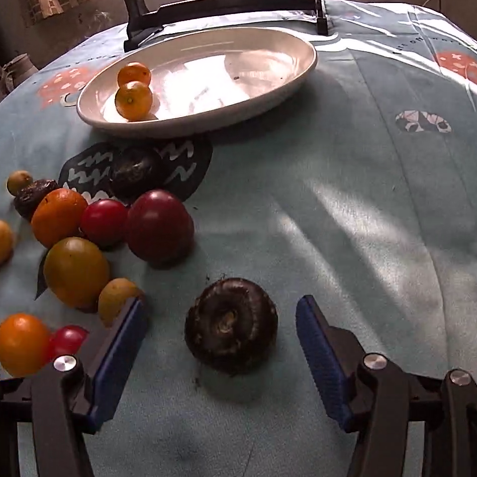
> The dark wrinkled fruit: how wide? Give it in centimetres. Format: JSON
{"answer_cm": 3.9}
